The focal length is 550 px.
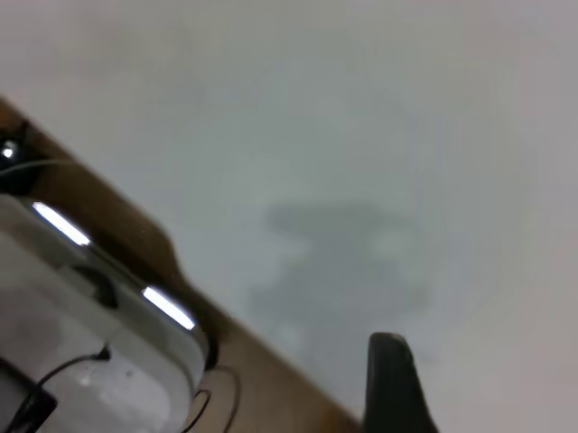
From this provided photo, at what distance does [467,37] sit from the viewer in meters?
0.493

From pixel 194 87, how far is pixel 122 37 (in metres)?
0.076

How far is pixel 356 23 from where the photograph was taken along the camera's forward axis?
1.608 feet

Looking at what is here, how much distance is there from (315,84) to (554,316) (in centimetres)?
30.8

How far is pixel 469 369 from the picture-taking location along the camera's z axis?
52.0 centimetres

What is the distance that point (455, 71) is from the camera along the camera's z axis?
495mm

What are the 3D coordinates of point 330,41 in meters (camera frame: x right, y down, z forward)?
(0.042, -0.161, 0.491)

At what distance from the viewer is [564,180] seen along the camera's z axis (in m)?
0.505

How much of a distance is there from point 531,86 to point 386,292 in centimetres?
22.7

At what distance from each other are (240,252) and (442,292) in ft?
0.629

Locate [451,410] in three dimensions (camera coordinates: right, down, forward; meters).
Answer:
(0.158, 0.180, 0.523)

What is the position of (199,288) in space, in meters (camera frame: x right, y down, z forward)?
(-0.079, 0.062, 0.510)

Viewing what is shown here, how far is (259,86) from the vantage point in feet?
1.620

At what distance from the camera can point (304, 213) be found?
50.5 centimetres

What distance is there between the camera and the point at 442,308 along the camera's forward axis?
0.514m

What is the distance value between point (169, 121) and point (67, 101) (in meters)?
0.091

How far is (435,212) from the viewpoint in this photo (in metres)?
0.506

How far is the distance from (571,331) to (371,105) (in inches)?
11.08
